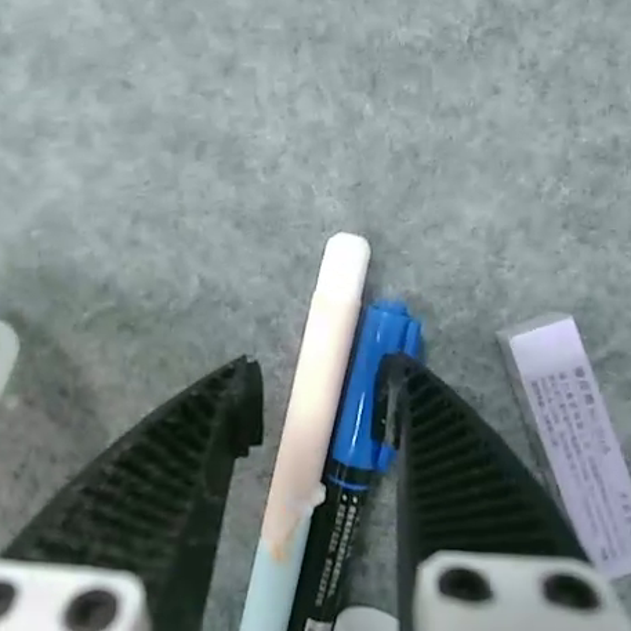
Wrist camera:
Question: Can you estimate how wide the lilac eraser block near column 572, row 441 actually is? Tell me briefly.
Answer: The lilac eraser block near column 572, row 441: about 1.6 centimetres.

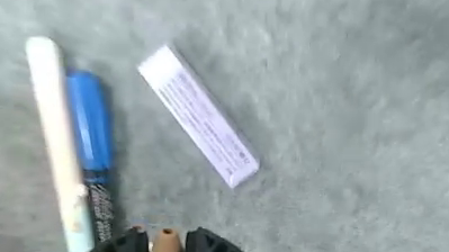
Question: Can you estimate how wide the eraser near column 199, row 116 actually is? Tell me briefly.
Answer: The eraser near column 199, row 116: about 1.5 centimetres.

